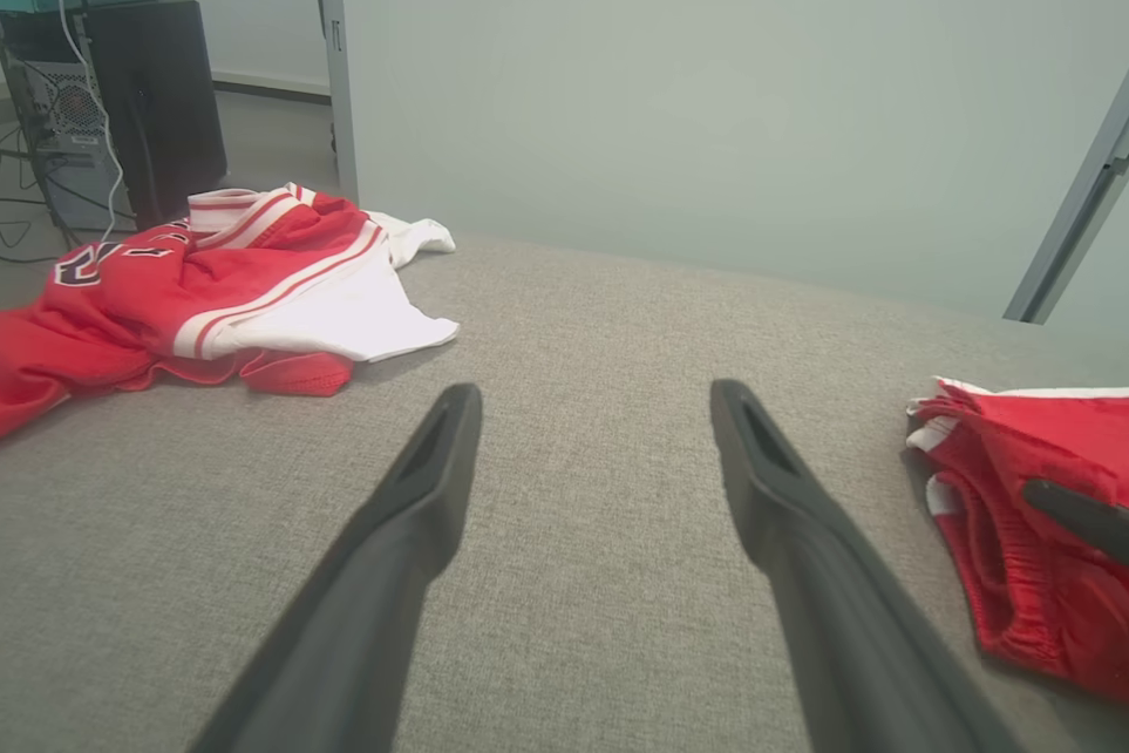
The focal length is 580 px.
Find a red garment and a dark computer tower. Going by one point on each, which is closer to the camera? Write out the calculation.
Red garment: at (1072, 616), depth: about 20.5 cm
Dark computer tower: at (140, 39), depth: about 119.4 cm
Depths: 20.5 < 119.4
Closer to the camera: red garment
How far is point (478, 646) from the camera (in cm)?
20.4
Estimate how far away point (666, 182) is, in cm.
77.1
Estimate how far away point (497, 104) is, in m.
0.74
